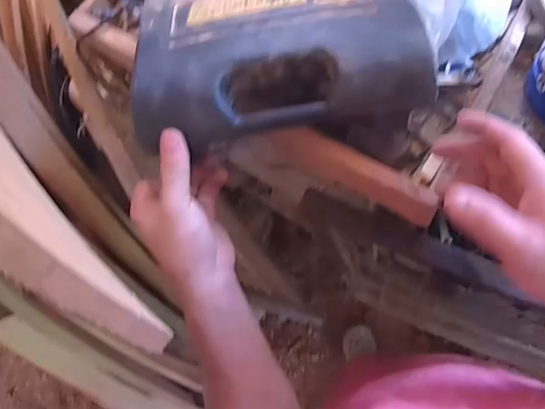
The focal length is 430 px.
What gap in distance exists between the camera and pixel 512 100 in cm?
41.9

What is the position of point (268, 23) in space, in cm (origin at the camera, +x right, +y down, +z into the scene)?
(-0.9, -15.6, 35.5)

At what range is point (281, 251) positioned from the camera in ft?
4.983

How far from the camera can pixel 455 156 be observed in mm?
311

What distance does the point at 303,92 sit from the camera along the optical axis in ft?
1.292

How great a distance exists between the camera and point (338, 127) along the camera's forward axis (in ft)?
1.274

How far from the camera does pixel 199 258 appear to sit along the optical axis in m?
0.352

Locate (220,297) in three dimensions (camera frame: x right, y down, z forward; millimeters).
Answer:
(-46, 80, 365)

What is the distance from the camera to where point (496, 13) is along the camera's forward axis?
1.181 feet

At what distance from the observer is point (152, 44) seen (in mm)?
369

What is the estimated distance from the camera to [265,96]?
0.389 meters
